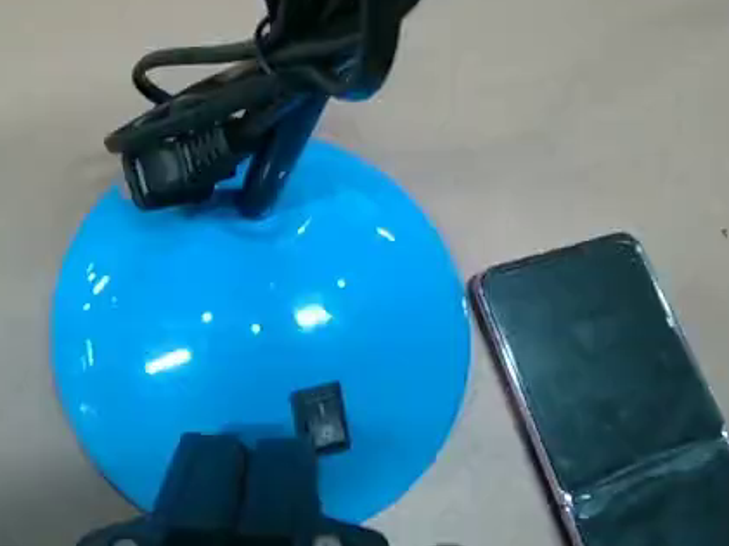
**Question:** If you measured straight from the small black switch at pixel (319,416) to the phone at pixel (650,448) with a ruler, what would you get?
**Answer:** ~129mm

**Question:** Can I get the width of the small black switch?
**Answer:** ~15mm

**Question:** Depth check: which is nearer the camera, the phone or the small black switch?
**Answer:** the small black switch

